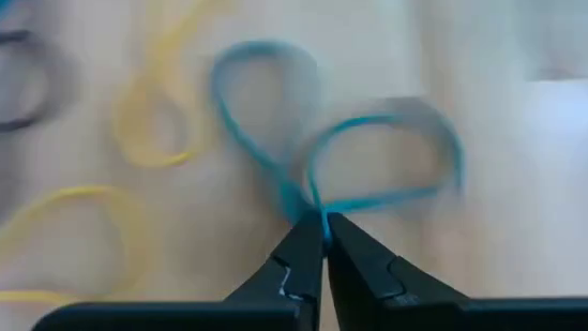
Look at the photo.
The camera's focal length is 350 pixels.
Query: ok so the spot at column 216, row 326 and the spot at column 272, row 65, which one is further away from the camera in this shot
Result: The spot at column 272, row 65 sits farther back.
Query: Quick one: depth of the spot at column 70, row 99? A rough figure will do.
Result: Maybe 106 mm.
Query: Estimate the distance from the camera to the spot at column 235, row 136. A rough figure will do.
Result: I'd say 110 mm.
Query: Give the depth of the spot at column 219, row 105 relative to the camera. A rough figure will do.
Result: Roughly 110 mm from the viewpoint.
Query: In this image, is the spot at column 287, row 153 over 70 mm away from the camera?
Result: yes
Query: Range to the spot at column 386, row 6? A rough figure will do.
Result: I'd say 117 mm.
